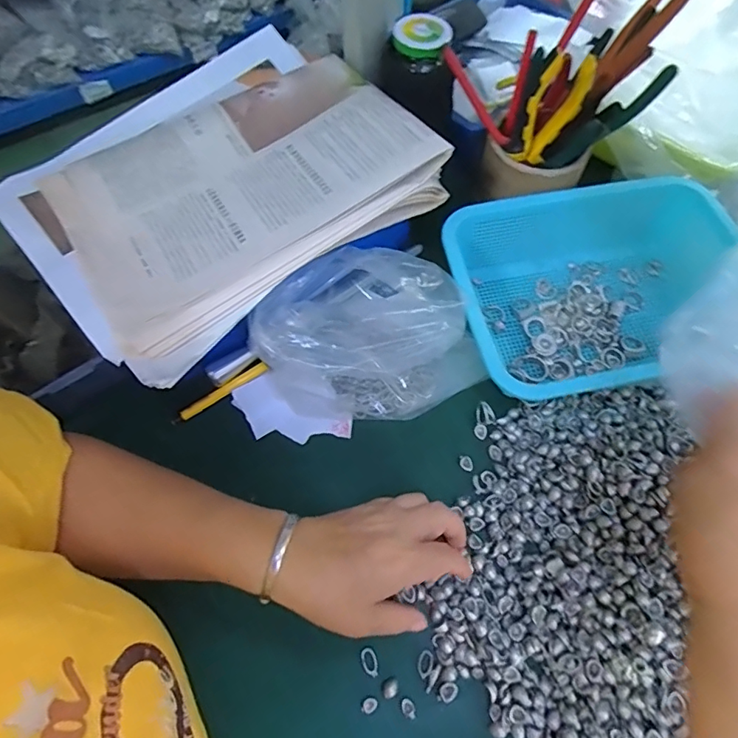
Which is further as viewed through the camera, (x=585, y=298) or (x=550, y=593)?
(x=585, y=298)

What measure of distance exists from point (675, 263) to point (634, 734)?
0.409m

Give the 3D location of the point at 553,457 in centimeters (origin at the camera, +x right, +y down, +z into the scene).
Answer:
(15.0, 7.2, 39.6)

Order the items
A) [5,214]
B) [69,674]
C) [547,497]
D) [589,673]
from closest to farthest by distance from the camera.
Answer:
[69,674]
[589,673]
[547,497]
[5,214]

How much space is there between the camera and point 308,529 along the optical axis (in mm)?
330

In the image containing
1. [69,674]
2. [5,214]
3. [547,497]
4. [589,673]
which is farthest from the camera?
[5,214]

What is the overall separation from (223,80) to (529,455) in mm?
448

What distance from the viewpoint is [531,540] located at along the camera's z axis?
382mm

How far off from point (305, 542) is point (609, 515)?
0.733ft

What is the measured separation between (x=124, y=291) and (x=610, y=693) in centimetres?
45.0

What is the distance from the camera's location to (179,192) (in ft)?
1.393

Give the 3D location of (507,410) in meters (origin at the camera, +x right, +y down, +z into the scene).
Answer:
(0.124, 0.037, 0.436)

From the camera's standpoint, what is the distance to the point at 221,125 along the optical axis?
447 millimetres

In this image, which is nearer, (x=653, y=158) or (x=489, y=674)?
(x=489, y=674)

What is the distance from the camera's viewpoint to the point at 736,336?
44.5 centimetres

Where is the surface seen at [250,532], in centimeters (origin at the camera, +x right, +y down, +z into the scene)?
(-7.5, 10.4, 32.7)

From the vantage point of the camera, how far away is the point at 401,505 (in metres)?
0.359

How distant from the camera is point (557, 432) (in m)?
0.405

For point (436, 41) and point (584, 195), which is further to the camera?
point (584, 195)

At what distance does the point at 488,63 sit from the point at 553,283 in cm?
27.8

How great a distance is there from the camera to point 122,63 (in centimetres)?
209.2

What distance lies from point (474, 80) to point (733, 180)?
0.297m

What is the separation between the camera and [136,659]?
0.265 metres
